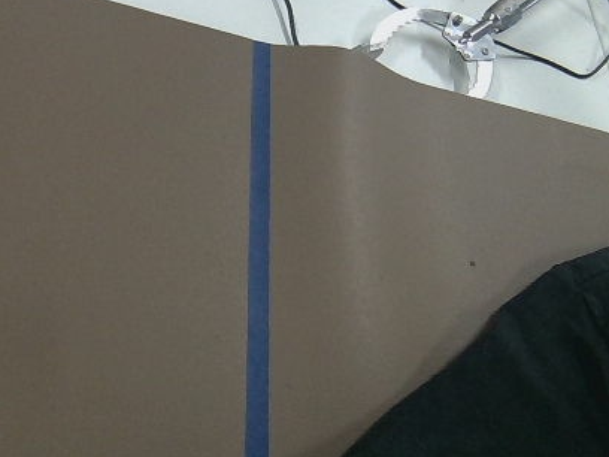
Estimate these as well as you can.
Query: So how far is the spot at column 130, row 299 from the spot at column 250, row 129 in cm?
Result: 11.2 centimetres
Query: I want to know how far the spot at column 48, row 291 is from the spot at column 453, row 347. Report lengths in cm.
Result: 19.1 centimetres
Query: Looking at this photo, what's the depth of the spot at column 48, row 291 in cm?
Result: 27.6 centimetres
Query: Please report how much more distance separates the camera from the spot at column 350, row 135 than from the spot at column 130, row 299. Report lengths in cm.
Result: 8.8 centimetres
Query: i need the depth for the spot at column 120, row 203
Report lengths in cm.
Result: 30.6 centimetres
